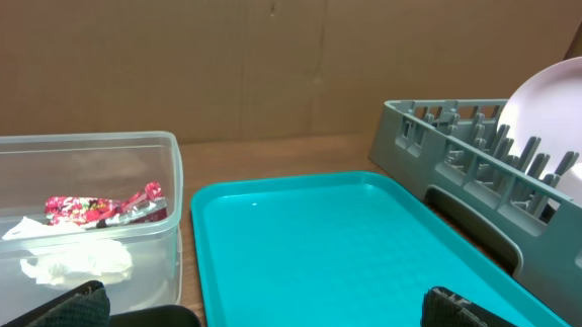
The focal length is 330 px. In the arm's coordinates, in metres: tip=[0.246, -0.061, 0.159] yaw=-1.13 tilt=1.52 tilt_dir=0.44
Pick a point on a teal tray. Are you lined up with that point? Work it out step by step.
Teal tray: pixel (325, 249)
Spot straight below the gripper: below the picture
Offset right in the picture ≈ 0.078 m
Offset up in the picture ≈ 0.222 m
Picture right, in the arm's axes = (cos(yaw), sin(yaw)) = (cos(-1.13), sin(-1.13)) = (0.427, -0.904)
Picture up, in the arm's axes = (-sin(yaw), cos(yaw)) = (0.904, 0.427)
Move = offset right · picture right + offset up · picture up = 0.078 · (0.427, -0.904) + 0.222 · (0.904, 0.427) = (0.234, 0.024) m
New position = tip + move = (0.246, -0.061) + (0.234, 0.024) = (0.480, -0.037) m
Length of the move = √(0.234² + 0.024²) = 0.235 m
Lined up (within 0.02 m)? 0.235 ≥ 0.02, so no
